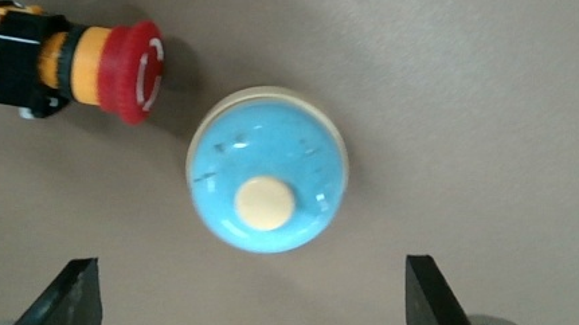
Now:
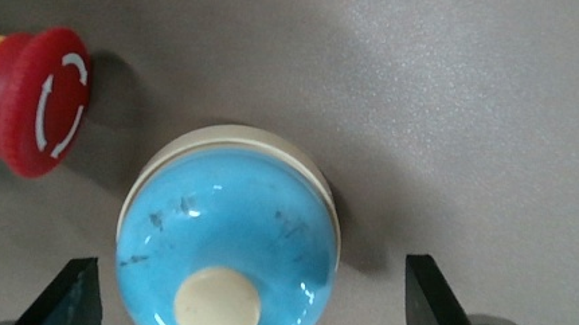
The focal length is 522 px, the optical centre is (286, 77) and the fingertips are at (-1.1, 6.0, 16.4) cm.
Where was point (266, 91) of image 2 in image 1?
[289, 60]
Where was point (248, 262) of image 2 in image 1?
[283, 173]
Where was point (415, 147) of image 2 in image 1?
[399, 96]
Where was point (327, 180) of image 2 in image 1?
[336, 121]
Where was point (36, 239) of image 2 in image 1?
[126, 170]
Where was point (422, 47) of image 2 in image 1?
[401, 23]
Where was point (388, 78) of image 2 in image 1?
[377, 47]
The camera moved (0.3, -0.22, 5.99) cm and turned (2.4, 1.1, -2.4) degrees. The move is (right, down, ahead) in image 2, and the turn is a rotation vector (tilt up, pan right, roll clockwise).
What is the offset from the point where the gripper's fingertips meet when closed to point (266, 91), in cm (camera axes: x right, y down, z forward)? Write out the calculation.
Match in image 1: (289, 60)
Lens distortion: small
Without the rotation = (289, 60) rotated by (-2.4, -1.1, 2.4) degrees = (279, 82)
Shift in x = 279 - 266 = 13 px
Pixels from centre = 279 - 286 = -7 px
Depth = (focal length · move right - pixels from centre · move ahead) / shift = (522 · 0.3 - (-7) · 5.99) / 13 = (156.6 - (-41.93)) / 13 = 198.53 / 13 = 15.3 cm
Right of the camera = (x - centre x) · depth / focal length = (266 - 286) · 15.3 / 522 = -0.6 cm
Down from the camera = (y - centre y) · depth / focal length = (91 - 77) · 15.3 / 522 = 0.4 cm
From the fingertips = (right, down, depth) - fingertips = (-0.6, 0.4, 15.3) - (-1.1, 6.0, 16.4) = (0.5, -5.6, -1.1) cm
Between the fingers? no
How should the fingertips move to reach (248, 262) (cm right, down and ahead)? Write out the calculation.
Match in image 1: (283, 173)
Lens distortion: small
Without the rotation = (283, 173) rotated by (-2.4, -1.1, 2.4) degrees = (268, 195)
Shift in y = 195 - 262 = -67 px
Pixels from centre = 195 - 77 = 118 px
Depth = (focal length · move down - pixels from centre · move ahead) / shift = (522 · (-0.22) - 118 · 5.99) / (-67) = (-114.84 - 706.82) / (-67) = -821.66 / (-67) = 12.3 cm
Right of the camera = (x - centre x) · depth / focal length = (248 - 286) · 12.3 / 522 = -0.9 cm
Down from the camera = (y - centre y) · depth / focal length = (262 - 77) · 12.3 / 522 = 4.4 cm
From the fingertips = (right, down, depth) - fingertips = (-0.9, 4.4, 12.3) - (-1.1, 6.0, 16.4) = (0.2, -1.6, -4.1) cm
Between the fingers? no
